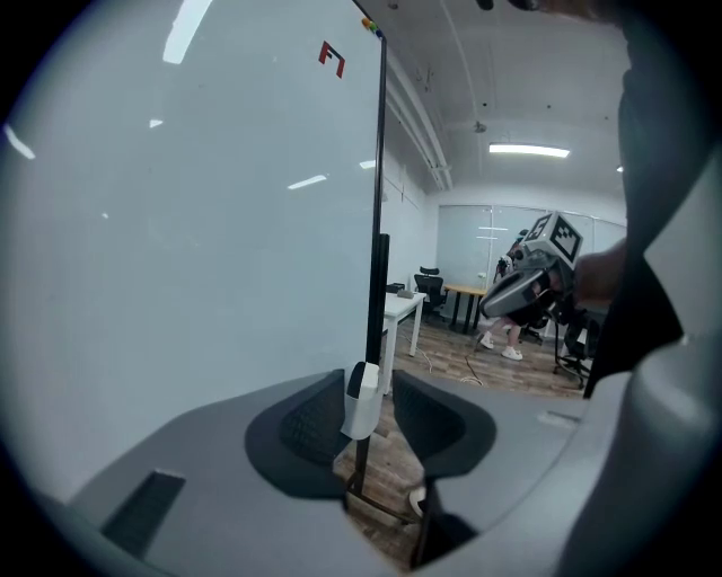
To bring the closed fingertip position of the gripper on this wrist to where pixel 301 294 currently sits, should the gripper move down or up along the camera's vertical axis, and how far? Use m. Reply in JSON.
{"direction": "up", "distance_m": 0.046}

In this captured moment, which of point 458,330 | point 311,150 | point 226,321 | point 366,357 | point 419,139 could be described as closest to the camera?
point 226,321

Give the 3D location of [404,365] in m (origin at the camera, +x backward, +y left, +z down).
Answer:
(-1.759, -0.459, 0.865)

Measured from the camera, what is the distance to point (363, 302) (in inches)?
11.07

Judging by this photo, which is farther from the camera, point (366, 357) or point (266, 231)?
point (366, 357)

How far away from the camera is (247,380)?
12.7 centimetres

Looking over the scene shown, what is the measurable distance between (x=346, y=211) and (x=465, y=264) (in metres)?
3.508

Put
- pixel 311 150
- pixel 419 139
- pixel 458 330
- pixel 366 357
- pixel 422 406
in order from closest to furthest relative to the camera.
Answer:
pixel 422 406 → pixel 311 150 → pixel 366 357 → pixel 419 139 → pixel 458 330

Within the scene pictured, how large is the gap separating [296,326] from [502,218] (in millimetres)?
3925

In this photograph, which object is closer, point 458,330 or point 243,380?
point 243,380

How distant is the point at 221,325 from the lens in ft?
0.351

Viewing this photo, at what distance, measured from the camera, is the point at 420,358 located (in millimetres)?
1881

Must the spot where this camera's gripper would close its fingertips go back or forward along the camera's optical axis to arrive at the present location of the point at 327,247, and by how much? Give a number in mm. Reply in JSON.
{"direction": "forward", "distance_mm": 84}

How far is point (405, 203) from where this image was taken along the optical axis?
97.72 inches

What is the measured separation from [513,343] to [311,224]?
3.305m

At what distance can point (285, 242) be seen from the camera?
14.7 cm

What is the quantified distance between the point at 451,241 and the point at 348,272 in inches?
139.02

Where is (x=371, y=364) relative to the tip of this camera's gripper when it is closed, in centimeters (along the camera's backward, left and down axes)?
(-14.0, -0.6, 6.6)

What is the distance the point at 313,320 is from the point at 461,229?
12.061ft

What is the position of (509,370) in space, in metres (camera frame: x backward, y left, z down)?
(-1.564, -1.773, 1.003)

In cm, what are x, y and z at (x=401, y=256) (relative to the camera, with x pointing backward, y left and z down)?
(-255.2, -58.5, -48.3)

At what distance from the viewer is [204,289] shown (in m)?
0.095

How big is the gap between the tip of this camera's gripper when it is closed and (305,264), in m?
0.119

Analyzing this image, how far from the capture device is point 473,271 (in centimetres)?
298.1

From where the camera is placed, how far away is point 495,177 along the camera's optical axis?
2.500 metres

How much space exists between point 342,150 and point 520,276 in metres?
0.326

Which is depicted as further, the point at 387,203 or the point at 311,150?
the point at 387,203
